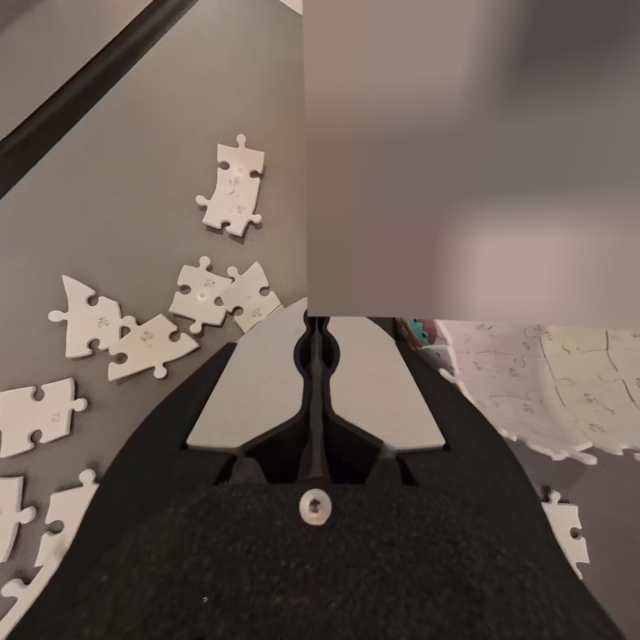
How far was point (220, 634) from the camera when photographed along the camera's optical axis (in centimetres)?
3.6

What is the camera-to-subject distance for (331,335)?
0.325 feet

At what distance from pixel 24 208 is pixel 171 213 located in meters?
0.073

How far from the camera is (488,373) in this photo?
0.471 ft

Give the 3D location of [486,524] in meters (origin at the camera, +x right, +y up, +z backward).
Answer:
(0.029, -0.036, -0.047)

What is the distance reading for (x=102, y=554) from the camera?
1.82 inches

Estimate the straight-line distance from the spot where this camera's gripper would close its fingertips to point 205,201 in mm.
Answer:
88

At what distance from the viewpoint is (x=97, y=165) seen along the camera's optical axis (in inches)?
6.08

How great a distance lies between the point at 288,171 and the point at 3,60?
0.181 metres

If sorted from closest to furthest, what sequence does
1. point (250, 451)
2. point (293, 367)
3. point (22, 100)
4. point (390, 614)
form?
point (390, 614) < point (250, 451) < point (293, 367) < point (22, 100)

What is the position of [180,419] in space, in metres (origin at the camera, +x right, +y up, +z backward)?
(-0.036, -0.025, -0.069)

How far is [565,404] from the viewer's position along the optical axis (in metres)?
0.127

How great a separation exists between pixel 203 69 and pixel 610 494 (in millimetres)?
361

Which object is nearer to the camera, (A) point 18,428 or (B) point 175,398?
(B) point 175,398

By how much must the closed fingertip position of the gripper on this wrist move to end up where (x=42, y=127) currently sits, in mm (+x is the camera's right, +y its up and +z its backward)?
(-159, 101, -12)

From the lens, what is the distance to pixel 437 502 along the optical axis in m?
0.050

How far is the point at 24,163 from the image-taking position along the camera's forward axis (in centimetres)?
14.8

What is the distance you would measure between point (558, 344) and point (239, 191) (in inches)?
7.85

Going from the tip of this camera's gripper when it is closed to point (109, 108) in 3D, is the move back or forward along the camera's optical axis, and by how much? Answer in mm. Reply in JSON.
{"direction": "forward", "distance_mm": 21}

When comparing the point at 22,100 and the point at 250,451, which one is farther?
the point at 22,100

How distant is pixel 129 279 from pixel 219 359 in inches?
3.68

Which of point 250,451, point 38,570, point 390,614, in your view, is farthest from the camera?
point 38,570

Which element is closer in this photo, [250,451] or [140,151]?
[250,451]

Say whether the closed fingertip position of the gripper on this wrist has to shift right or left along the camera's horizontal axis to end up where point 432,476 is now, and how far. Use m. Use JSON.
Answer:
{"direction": "right", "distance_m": 0.025}

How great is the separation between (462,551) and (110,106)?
0.840 feet

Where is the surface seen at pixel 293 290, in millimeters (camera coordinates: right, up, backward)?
(-15, 17, -154)

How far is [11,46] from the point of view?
16.4 cm
